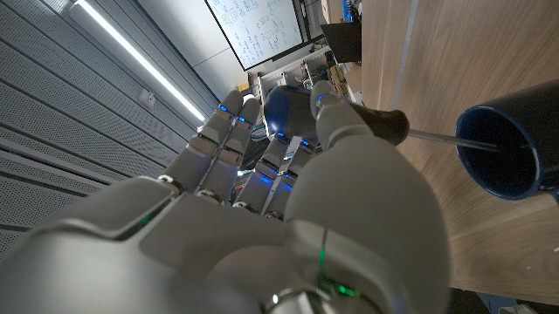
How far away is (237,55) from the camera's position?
2.214 metres

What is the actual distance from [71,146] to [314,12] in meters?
2.287

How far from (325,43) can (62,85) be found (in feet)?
7.740

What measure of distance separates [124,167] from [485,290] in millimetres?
1788

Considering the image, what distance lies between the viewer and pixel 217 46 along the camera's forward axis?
7.601ft

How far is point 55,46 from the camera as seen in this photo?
45.79 inches

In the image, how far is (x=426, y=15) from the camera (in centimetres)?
34.7

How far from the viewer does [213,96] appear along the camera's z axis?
9.260 feet

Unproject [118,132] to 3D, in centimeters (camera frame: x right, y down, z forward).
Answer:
(-112.1, -19.4, 137.8)

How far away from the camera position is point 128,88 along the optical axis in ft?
5.113

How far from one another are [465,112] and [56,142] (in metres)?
1.611

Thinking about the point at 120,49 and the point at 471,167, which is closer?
the point at 471,167

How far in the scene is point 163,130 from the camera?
178.8 centimetres

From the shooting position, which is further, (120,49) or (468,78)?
(120,49)

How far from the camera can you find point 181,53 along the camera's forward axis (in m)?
2.333

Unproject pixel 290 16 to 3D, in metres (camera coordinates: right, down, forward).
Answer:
(0.151, -1.385, 1.991)

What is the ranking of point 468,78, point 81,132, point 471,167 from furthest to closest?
point 81,132
point 468,78
point 471,167
